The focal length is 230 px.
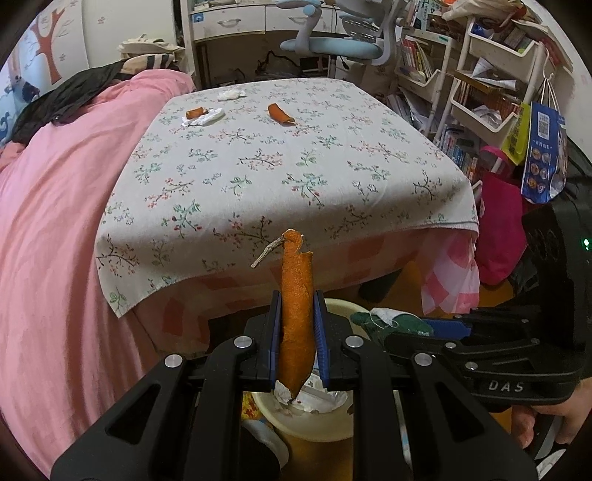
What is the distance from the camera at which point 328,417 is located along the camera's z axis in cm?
33.2

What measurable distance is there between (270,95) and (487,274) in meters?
0.833

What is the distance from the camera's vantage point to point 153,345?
256 mm

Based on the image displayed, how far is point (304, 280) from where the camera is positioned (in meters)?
0.112

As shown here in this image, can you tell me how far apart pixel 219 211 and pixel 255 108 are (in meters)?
0.281

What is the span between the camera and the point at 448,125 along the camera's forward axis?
0.712m

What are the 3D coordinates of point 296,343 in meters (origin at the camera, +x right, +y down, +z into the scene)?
(0.001, 0.043, 0.089)

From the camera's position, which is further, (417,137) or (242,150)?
(417,137)

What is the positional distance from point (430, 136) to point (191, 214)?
1.047 metres

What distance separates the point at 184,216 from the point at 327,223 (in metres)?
0.146

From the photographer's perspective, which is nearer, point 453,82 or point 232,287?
point 232,287

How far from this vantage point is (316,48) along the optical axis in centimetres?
62.7

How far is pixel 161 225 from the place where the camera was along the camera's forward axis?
0.648 ft

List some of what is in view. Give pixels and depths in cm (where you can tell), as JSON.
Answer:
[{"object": "pale yellow trash bin", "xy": [307, 422], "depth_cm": 32.9}, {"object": "crumpled tissue", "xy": [230, 94], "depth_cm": 40.9}, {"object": "blue bag", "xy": [544, 155]}, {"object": "desk chair", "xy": [333, 41]}, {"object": "floral cloth", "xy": [281, 167], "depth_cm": 24.9}, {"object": "long orange peel strip", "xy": [296, 296], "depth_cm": 10.4}]

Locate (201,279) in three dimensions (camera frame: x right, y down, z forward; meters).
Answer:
(-0.134, 0.056, 0.307)

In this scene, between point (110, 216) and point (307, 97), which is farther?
point (307, 97)

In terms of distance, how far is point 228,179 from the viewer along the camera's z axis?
23.4 cm

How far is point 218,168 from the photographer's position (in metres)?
0.248
